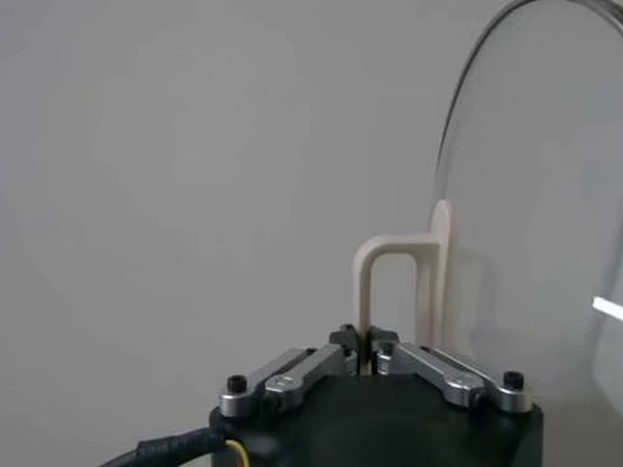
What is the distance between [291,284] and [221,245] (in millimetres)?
116

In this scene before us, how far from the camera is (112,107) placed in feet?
1.948

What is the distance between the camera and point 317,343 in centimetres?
62.7

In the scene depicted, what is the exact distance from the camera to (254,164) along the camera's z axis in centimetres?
58.2

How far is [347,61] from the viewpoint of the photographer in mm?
533

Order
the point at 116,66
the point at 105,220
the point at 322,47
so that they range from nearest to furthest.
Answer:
1. the point at 322,47
2. the point at 116,66
3. the point at 105,220

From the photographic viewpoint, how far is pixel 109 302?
2.172 feet

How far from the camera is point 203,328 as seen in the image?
0.651m

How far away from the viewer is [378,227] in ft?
1.883

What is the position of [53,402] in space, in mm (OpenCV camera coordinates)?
(-432, 285, 724)

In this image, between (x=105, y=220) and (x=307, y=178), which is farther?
(x=105, y=220)

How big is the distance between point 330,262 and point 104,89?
39.1 centimetres

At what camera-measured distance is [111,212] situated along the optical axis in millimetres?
629

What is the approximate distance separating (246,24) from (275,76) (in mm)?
73

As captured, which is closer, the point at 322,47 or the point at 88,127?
the point at 322,47

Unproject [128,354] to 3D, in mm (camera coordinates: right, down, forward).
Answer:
(-289, 193, 680)

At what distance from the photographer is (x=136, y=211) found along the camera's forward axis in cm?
62.3

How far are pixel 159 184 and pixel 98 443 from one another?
471 millimetres

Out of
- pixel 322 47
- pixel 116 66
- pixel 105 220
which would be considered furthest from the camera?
pixel 105 220

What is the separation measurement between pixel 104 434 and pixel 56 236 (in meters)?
0.347

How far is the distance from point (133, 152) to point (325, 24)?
0.316 metres

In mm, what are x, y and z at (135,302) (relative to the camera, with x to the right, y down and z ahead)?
(-269, 106, 657)
